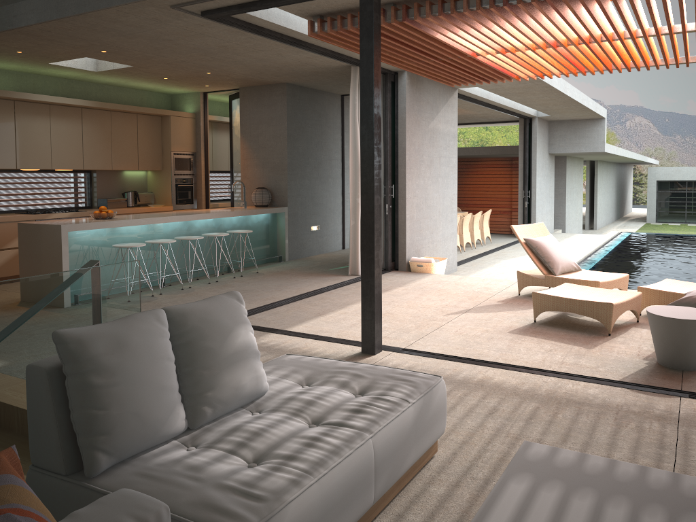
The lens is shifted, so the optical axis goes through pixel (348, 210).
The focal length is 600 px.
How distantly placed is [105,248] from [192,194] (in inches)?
152

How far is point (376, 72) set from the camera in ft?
15.1

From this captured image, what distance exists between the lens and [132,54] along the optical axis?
7.53m

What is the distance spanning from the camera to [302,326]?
5699 mm

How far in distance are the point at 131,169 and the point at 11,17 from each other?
4.02 metres

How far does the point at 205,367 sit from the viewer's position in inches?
97.1

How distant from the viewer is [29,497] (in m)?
1.12

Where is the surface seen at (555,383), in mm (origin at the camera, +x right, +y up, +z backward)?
(1394, -1162, -4032)

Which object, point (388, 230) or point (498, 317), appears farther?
point (388, 230)

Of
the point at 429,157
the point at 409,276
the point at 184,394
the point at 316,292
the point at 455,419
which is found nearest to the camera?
the point at 184,394

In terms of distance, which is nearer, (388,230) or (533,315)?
(533,315)

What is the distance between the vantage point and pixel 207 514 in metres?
1.77

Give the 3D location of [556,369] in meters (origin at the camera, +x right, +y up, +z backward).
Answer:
(1.52, -1.16, -4.39)

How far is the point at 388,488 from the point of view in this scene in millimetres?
2454

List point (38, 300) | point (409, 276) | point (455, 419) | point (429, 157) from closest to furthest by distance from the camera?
point (38, 300) < point (455, 419) < point (409, 276) < point (429, 157)

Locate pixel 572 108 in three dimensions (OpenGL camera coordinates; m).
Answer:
(5.22, 2.38, -13.97)

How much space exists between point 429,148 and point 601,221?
19961 millimetres

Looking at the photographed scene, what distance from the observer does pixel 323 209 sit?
36.0ft

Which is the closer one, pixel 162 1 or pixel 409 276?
pixel 162 1

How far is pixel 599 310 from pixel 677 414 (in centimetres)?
189

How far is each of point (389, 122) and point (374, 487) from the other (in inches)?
273

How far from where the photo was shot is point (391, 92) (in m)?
8.92

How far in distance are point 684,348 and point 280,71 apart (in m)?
6.45
